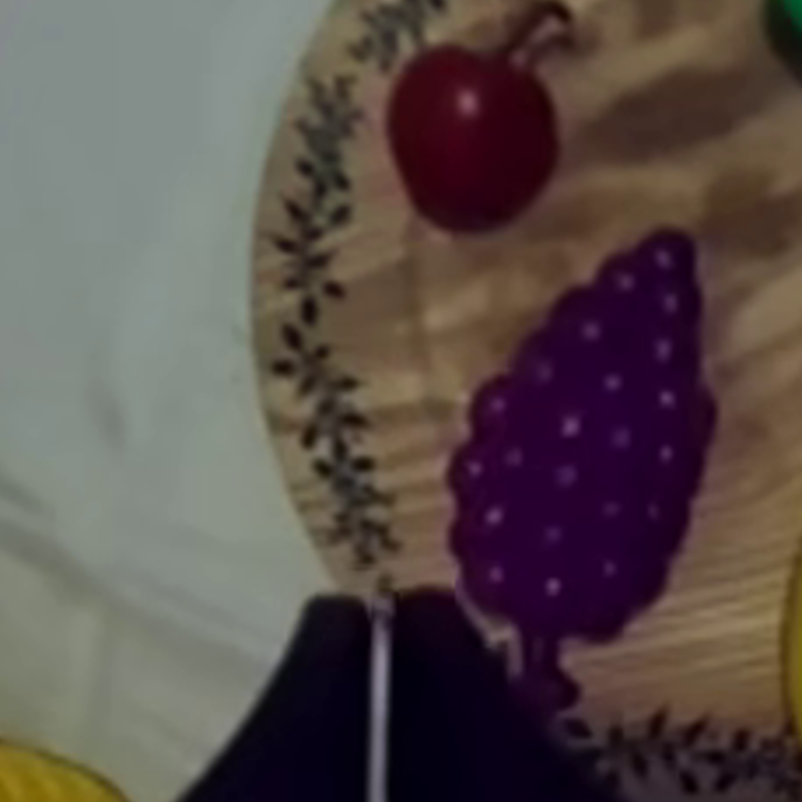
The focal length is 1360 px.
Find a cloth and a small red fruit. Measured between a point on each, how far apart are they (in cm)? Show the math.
Cloth: pixel (12, 548), depth ≈ 49.3 cm
Small red fruit: pixel (471, 113), depth ≈ 38.5 cm
Gap in the image plane ≈ 21.3 cm
Depth gap = 49.3 - 38.5 = 10.8 cm
Total distance = sqrt(gap in the image plane^2 + depth gap^2) = sqrt(21.3^2 + 10.8^2) = 23.9 cm
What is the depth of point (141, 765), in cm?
46.7
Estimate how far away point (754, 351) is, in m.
0.393
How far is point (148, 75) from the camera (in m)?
0.484
